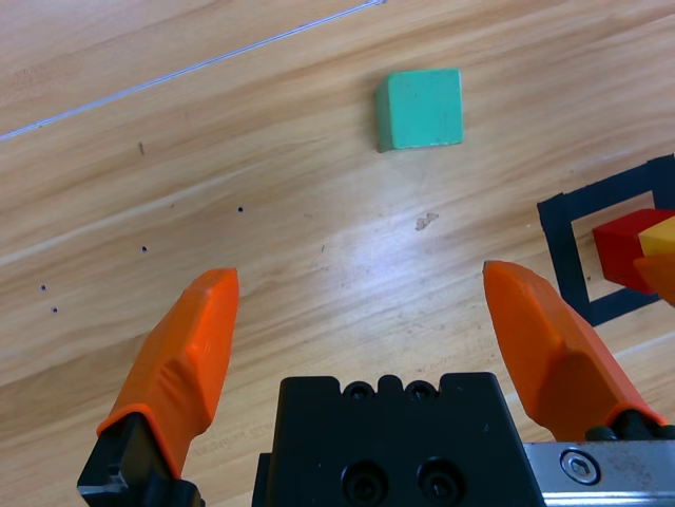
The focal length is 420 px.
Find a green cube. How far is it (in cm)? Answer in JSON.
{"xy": [418, 102], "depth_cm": 22.5}
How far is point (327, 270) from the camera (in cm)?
27.9
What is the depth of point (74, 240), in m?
0.261
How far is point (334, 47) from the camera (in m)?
0.254
